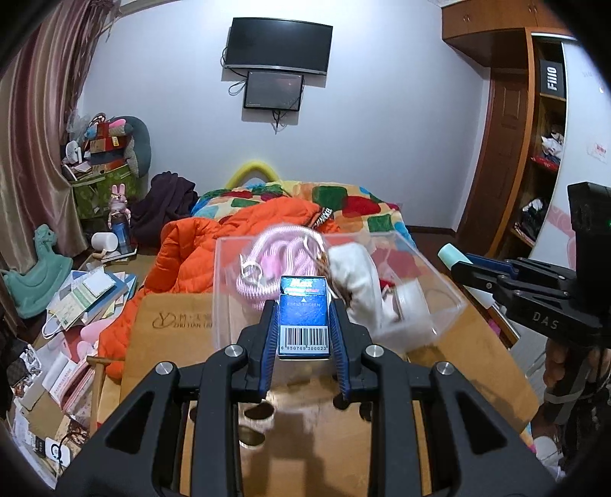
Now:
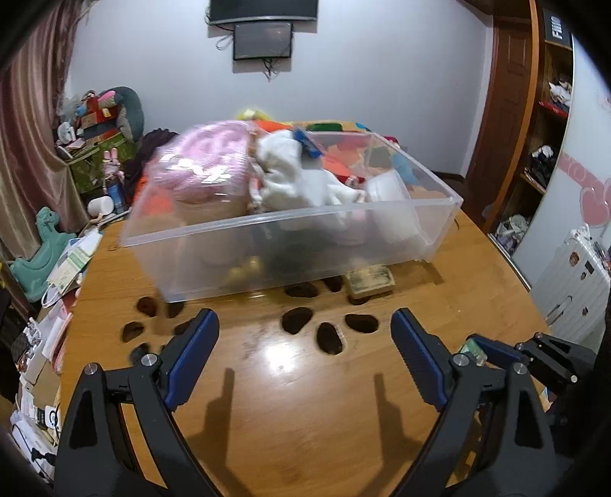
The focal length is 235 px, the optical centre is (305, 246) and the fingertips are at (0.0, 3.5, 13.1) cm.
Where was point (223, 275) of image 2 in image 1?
[293, 369]
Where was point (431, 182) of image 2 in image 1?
[442, 285]
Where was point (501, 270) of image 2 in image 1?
[490, 342]
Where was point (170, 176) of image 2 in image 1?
[252, 291]
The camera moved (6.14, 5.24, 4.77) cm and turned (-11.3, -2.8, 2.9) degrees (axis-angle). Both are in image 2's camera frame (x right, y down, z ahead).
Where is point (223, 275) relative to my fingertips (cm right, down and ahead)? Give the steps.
Same point in image 1: (293, 369)
Lens distortion: noticeable, but triangulation still works here
Without the rotation = (293, 369) rotated by (11.3, 2.8, -2.9) degrees = (310, 315)
Disparity in x = 310 - 223 = 87 px
Pixels from centre = 310 - 305 = 5 px
Depth = (focal length * move right - pixels from centre * move ahead) / disparity = (235 * 6.14 - 5 * 4.77) / 87 = (1442.9 - 23.85) / 87 = 1419.05 / 87 = 16.3 cm
Right of the camera ~ -6.0 cm
Down from the camera ~ 2.1 cm
From the fingertips = (right, down, depth) - fingertips = (-6.0, 2.1, 16.3) - (0.0, 3.5, 13.1) = (-6.0, -1.4, 3.2) cm
Would the fingertips close on that exact spot? no
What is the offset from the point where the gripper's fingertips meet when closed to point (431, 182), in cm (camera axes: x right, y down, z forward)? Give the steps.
Same point in image 1: (442, 285)
Lens distortion: too large to triangulate
Estimated depth ~ 19.0 cm
Right of the camera ~ 11.6 cm
Down from the camera ~ -6.0 cm
From the fingertips = (right, down, depth) - fingertips = (11.6, -6.0, 19.0) - (0.0, 3.5, 13.1) = (11.6, -9.5, 5.9) cm
Would the fingertips close on that exact spot? no
